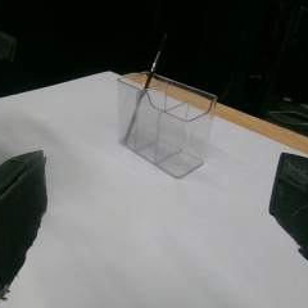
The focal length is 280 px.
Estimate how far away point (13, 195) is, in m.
0.075
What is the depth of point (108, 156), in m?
0.408
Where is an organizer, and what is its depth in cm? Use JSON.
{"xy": [167, 126], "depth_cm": 34.4}
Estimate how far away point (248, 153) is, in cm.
42.2
